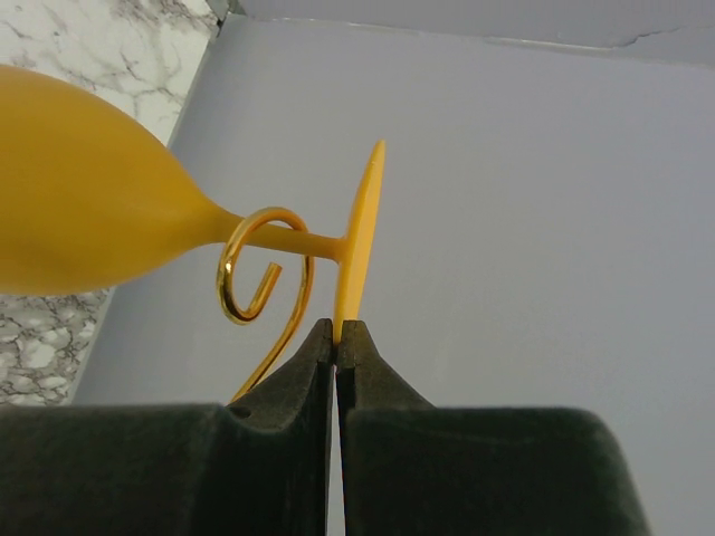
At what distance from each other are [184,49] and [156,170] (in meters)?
0.357

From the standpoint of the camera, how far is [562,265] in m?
0.368

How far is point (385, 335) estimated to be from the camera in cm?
39.4

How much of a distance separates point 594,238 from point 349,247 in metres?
0.302

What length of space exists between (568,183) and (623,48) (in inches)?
5.04

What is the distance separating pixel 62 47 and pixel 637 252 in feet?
1.543

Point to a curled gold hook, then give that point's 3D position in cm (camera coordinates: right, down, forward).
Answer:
(251,268), at (-10.7, -0.1, 43.8)

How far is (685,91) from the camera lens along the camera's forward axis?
369 mm

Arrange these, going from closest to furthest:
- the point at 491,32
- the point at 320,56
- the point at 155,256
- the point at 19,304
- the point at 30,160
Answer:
the point at 30,160
the point at 155,256
the point at 19,304
the point at 491,32
the point at 320,56

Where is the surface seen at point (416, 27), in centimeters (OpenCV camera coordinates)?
(5.7, -24.5, 44.0)

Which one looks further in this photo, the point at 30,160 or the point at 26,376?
the point at 26,376

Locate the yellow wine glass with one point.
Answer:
(78,201)

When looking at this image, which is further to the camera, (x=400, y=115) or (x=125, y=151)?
(x=400, y=115)

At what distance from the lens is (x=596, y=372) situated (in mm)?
346

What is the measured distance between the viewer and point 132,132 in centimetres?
14.0

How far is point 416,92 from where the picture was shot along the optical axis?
43.3 centimetres

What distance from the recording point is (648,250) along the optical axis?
1.161 ft

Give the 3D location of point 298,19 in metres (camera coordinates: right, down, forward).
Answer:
(-0.067, -0.278, 0.484)

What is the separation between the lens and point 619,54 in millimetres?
385
